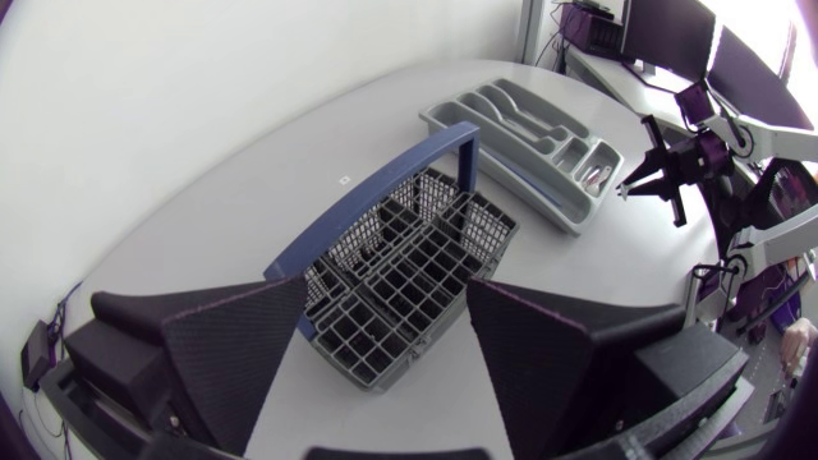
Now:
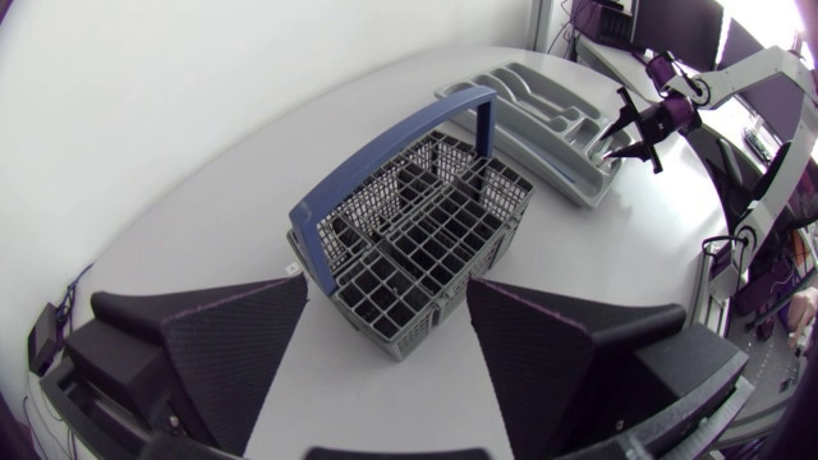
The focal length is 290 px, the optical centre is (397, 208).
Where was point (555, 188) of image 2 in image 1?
[539, 213]
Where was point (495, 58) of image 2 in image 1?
[482, 72]
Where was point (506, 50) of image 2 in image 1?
[494, 63]
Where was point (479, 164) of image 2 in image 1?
[461, 200]
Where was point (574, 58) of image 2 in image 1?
[563, 69]
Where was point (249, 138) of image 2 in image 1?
[232, 157]
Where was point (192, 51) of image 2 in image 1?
[173, 69]
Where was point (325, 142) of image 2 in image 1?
[307, 164]
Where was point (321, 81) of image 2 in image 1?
[304, 97]
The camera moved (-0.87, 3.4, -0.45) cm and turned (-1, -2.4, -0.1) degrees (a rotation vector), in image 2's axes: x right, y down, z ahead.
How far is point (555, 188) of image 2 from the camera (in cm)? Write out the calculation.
Same point in image 1: (539, 213)
Lens distortion: too large to triangulate
Depth: about 42.6 cm
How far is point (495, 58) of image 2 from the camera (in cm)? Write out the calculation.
Same point in image 1: (482, 72)
Lens distortion: too large to triangulate
Depth: about 75.6 cm
